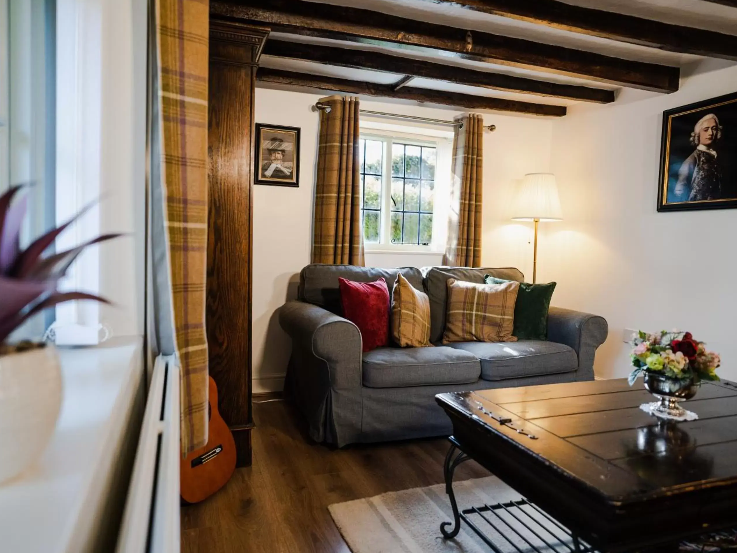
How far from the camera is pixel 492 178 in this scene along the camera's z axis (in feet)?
13.3

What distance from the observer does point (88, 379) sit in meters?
0.81

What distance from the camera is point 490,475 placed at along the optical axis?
2232mm

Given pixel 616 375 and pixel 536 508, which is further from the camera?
pixel 616 375

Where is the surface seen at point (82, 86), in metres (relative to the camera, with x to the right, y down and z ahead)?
(-0.69, -0.46, 1.08)

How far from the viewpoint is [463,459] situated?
172cm

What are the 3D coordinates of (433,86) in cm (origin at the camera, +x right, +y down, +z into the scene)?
(49, -146, 358)

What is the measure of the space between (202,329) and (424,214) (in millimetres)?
2850

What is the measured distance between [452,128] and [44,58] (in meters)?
3.26

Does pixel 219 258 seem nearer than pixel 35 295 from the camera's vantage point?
No

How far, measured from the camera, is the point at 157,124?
4.34 feet

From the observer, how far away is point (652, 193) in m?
3.40

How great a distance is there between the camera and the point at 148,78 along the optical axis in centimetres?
139

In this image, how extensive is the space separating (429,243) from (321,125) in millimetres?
1368

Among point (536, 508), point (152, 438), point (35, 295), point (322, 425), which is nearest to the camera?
point (35, 295)

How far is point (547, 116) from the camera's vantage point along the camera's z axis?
4.14 metres

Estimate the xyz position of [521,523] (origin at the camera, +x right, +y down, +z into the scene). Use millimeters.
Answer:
(544, 882, 1680)

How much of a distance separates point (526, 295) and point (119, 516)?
9.20 ft

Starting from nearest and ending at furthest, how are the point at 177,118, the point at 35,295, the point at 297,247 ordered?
the point at 35,295 < the point at 177,118 < the point at 297,247

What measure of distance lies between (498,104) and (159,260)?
11.0 ft

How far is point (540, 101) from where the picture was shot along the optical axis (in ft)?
13.1

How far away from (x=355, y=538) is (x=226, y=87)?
194 centimetres

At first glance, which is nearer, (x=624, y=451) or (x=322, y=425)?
(x=624, y=451)
